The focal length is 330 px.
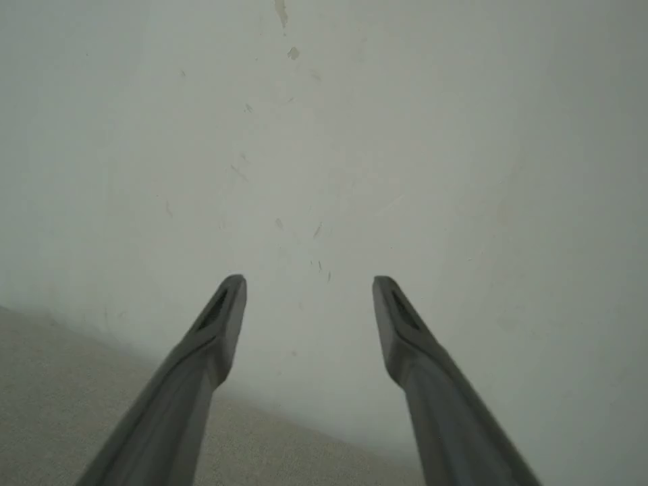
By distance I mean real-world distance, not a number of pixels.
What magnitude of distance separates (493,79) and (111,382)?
65.0cm

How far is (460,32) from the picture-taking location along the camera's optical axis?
0.427m

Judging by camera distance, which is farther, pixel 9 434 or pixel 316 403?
pixel 316 403

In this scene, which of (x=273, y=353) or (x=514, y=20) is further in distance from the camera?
(x=273, y=353)

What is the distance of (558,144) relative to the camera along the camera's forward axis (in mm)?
426

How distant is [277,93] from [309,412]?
1.728ft

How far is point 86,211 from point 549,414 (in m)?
0.845

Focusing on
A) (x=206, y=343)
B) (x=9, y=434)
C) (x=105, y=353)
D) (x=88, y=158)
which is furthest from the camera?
(x=88, y=158)

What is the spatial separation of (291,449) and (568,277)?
429 millimetres

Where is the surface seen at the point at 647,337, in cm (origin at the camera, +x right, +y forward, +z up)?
(43.3, 44.3, -12.6)

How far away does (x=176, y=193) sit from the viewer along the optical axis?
55.2 cm

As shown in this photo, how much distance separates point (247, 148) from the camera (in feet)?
1.679

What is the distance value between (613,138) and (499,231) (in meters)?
0.173

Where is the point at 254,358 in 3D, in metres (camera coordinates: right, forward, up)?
(-0.124, 0.581, -0.205)

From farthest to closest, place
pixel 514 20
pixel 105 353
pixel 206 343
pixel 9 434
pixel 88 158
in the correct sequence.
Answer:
pixel 88 158
pixel 105 353
pixel 514 20
pixel 9 434
pixel 206 343

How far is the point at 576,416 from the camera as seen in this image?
1.583 ft

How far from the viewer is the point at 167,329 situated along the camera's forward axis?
24.07 inches

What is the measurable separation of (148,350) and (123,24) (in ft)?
1.906

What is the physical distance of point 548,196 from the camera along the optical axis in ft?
1.439

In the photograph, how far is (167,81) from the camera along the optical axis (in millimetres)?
521

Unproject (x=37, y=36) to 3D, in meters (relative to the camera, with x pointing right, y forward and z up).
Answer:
(-0.521, 0.559, 0.376)

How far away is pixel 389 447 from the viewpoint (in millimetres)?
558
